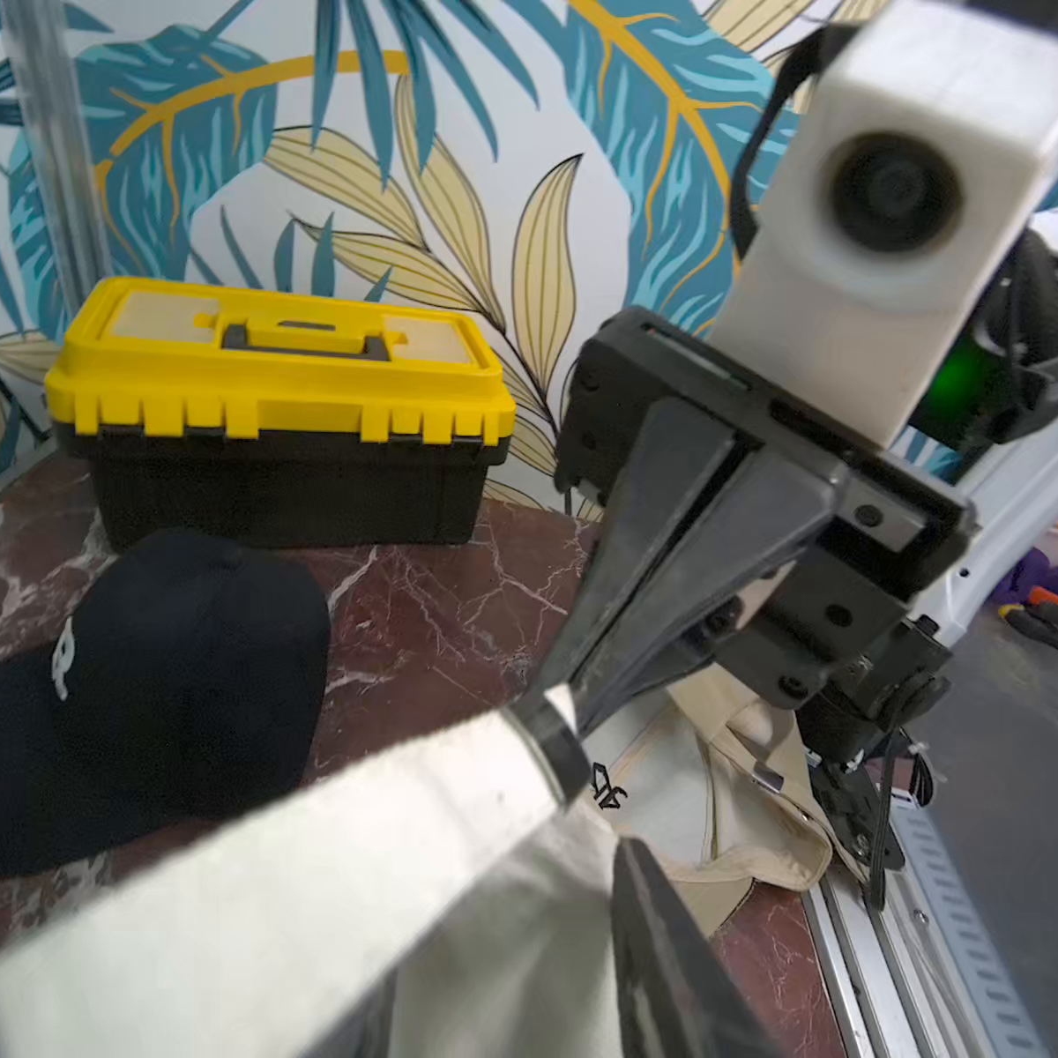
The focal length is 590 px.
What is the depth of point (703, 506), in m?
0.14
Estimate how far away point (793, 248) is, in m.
0.10
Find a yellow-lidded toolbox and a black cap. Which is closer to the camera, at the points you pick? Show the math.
Yellow-lidded toolbox: pixel (278, 420), depth ≈ 46.8 cm
Black cap: pixel (148, 721), depth ≈ 33.4 cm
Comparison: 33.4 < 46.8
Closer: black cap
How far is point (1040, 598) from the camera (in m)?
0.68
